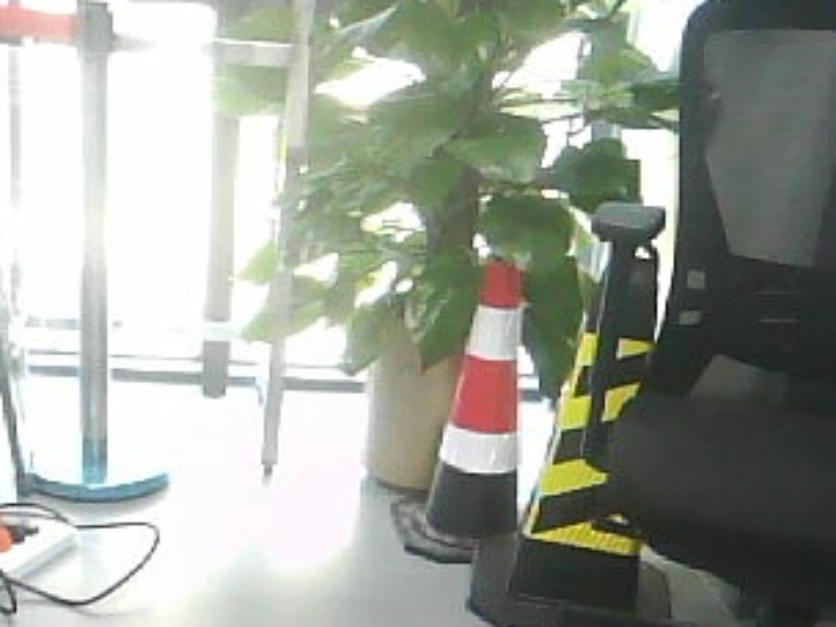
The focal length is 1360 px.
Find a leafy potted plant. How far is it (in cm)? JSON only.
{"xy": [477, 72], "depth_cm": 221.5}
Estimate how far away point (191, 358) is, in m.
3.225
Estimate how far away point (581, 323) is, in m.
2.216
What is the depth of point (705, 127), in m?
1.780
